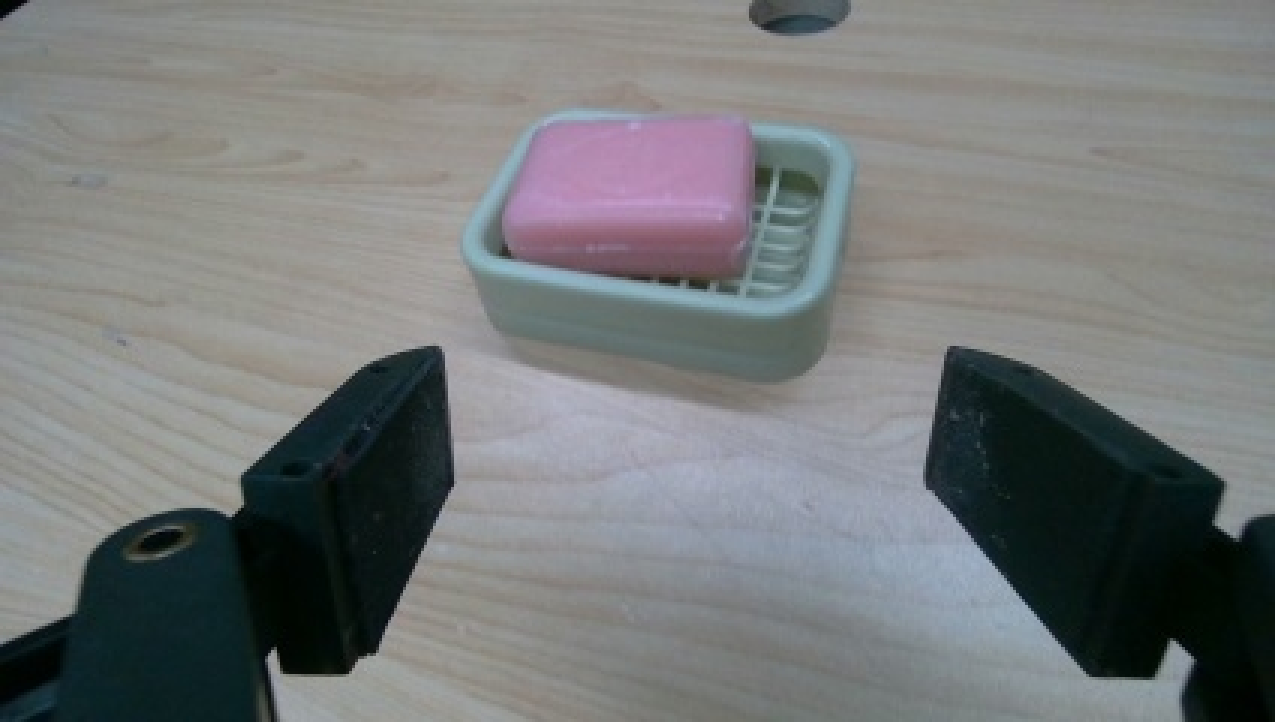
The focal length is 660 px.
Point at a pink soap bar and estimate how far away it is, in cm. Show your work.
Position in the image: (629, 200)
Endpoints: (512, 197), (750, 197)
Span in the image = 750 - 512 = 238 px
Real span: about 7.5 cm
Distance = focal length * real span / span in the image = 660 * 7.5 / 238 = 20.8 cm
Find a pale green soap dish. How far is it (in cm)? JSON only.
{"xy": [741, 326], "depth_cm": 19.0}
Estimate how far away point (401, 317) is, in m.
0.25
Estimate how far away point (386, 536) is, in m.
0.08
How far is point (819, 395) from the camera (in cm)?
20.3
